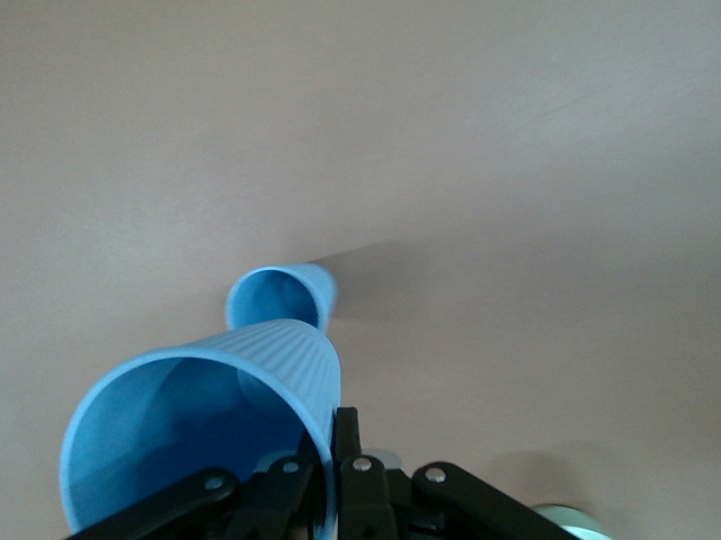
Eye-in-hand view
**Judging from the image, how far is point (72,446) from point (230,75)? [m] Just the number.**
0.390

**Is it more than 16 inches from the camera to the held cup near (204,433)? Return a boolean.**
False

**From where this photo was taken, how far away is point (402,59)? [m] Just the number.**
0.406

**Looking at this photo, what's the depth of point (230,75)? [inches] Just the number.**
16.9

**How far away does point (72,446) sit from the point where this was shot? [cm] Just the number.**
13.3

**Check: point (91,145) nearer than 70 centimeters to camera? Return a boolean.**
True

